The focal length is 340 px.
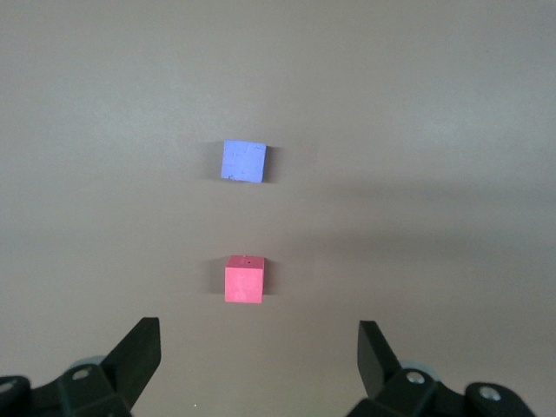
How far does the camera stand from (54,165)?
1.831 feet

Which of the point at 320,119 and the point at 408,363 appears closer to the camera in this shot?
the point at 320,119

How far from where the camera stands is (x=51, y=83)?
1.756 feet

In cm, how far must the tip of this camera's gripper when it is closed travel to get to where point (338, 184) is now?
43.5

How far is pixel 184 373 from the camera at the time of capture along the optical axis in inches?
24.82

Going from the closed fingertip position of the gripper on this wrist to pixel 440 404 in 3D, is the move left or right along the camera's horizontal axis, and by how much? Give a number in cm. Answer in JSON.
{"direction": "right", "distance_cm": 5.8}

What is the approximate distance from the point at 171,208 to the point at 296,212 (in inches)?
8.41

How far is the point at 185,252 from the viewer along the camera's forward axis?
58.8cm

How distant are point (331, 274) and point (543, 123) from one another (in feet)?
1.432

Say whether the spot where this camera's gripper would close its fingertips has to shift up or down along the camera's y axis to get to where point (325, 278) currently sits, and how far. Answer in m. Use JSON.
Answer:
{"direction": "down", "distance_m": 0.056}

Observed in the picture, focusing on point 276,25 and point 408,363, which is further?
point 408,363

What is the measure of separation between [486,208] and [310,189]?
1.018 feet

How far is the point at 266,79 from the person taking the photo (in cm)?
53.9

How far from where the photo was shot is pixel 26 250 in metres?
0.583

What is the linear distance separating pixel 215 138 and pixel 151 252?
0.745 ft

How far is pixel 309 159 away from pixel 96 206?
0.371m

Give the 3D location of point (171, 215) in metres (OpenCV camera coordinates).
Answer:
(-0.187, 0.005, 0.576)

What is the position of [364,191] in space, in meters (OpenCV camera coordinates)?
(0.142, -0.035, 0.574)

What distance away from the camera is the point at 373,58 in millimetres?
536

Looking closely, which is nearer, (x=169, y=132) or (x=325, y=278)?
(x=169, y=132)

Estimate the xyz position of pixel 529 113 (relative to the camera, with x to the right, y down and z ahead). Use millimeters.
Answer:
(413, -164, 554)

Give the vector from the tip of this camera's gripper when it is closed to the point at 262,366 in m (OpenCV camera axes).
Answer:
(-0.023, 0.227, 0.465)

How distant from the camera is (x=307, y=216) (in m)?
0.580

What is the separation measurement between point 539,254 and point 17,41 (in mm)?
942

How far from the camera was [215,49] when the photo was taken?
0.530m
